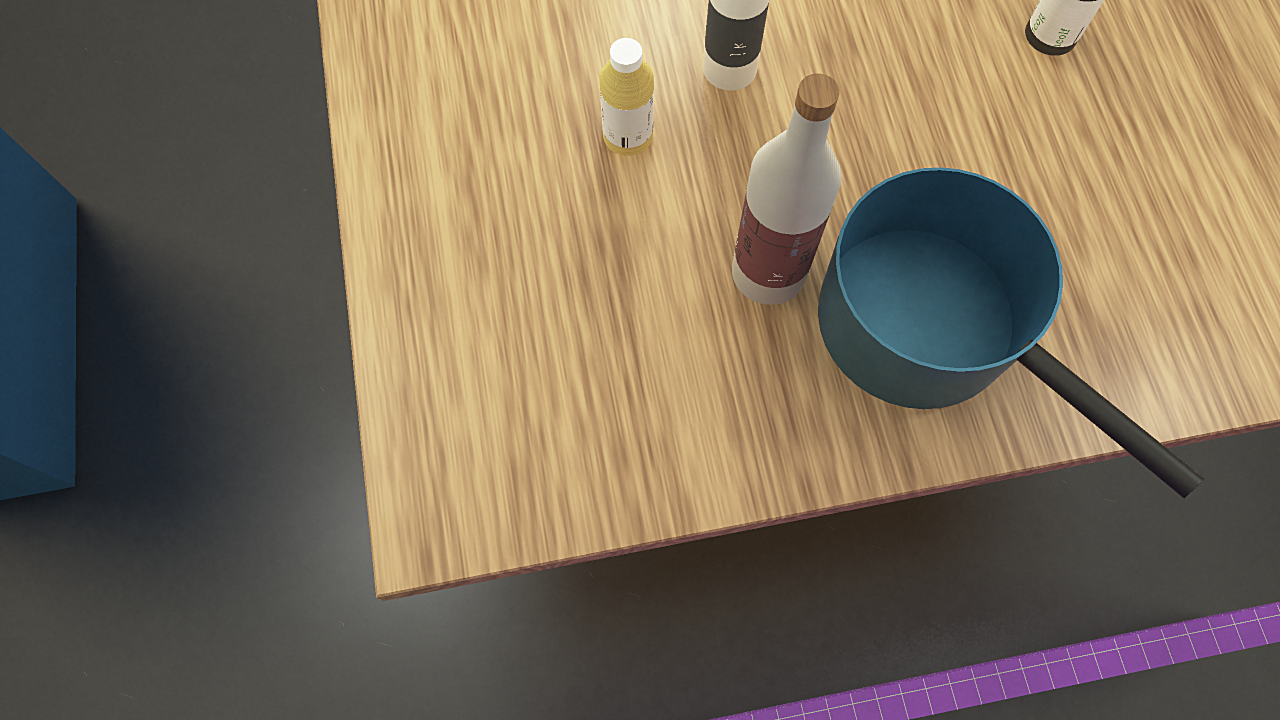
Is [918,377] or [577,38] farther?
[577,38]

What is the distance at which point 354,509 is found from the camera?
61.16 inches

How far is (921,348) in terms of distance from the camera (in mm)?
971

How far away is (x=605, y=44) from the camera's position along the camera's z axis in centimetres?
110.2

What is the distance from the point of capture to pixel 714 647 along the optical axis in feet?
4.854

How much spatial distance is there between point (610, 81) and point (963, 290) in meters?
0.405

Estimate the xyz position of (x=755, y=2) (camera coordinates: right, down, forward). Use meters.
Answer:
(0.111, -0.343, 0.954)

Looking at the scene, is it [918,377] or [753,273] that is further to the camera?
[753,273]

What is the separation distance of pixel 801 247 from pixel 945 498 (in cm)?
82.1

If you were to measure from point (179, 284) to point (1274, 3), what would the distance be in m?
1.627

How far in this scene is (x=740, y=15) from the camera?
38.10 inches

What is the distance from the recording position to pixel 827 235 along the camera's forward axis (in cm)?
101.9

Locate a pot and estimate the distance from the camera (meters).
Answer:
(957, 302), 0.988 meters

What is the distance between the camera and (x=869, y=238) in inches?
39.88

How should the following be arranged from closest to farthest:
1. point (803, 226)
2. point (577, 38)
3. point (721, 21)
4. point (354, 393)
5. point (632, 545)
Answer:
point (803, 226) → point (632, 545) → point (721, 21) → point (577, 38) → point (354, 393)

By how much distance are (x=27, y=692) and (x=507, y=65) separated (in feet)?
3.830

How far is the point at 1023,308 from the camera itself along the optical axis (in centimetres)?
95.3

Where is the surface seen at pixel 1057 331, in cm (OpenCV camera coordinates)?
(41.2, -2.8, 98.1)
